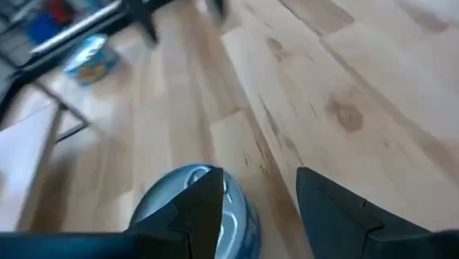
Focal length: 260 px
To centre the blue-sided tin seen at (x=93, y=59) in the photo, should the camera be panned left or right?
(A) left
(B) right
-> A
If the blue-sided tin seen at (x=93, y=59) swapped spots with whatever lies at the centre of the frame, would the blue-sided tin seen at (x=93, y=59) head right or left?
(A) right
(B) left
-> A
